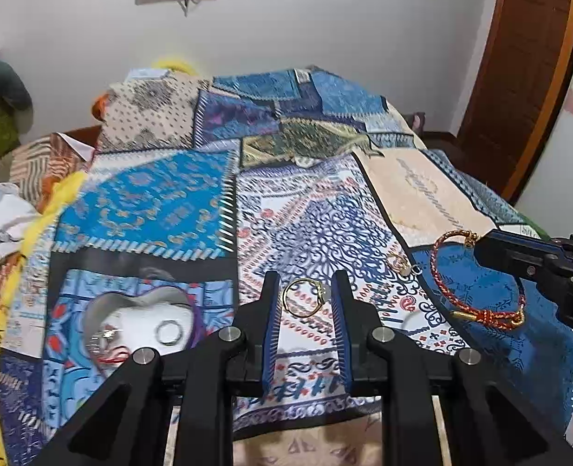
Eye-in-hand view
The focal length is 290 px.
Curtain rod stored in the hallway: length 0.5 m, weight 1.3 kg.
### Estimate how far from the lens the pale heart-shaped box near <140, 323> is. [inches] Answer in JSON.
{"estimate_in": 7.7}

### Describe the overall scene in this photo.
Black gripper fingers reach over a surface covered in a patchwork of floral and blue fabrics, with a small gold-coloured ring between their tips. A pale heart-shaped container holding small items sits on the left, and a red braided loop is on the right. A plain light wall and a brown wooden frame are in the background.

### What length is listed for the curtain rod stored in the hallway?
The curtain rod's listed length is 0.5 m.

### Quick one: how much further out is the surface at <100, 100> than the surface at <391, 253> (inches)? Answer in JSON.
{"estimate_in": 12.6}

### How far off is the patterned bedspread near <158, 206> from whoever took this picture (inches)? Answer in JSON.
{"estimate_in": 12.5}

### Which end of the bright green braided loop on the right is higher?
The loop is red, not green.

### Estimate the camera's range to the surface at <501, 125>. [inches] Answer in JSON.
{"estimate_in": 56.8}

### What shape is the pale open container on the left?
It is heart-shaped.

